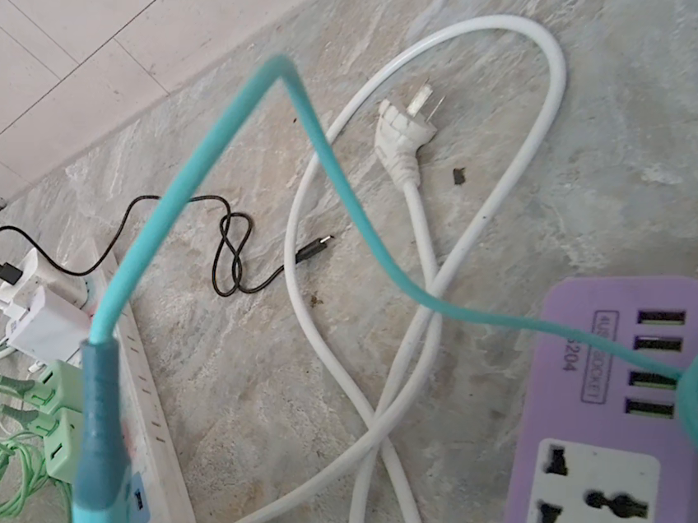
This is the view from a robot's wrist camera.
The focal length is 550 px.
In this image, the depth of the spot at x=41, y=285 is roughly 399 millimetres.
In this image, the depth of the spot at x=281, y=335 is roughly 359 millimetres.
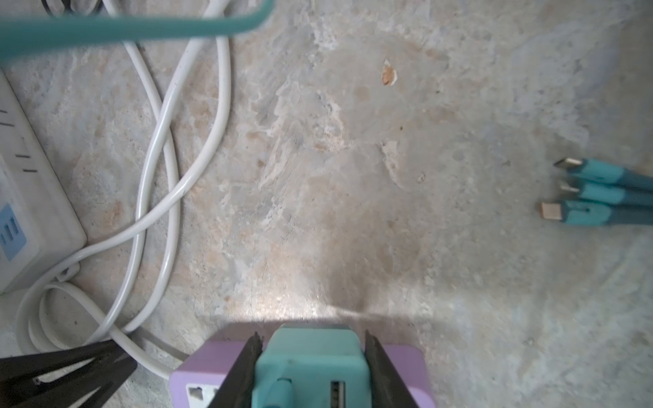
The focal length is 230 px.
In this image, the depth of the spot at x=518, y=338 is roughly 119 millimetres.
In this image, the depth of the spot at x=209, y=266 is roughly 168 millimetres.
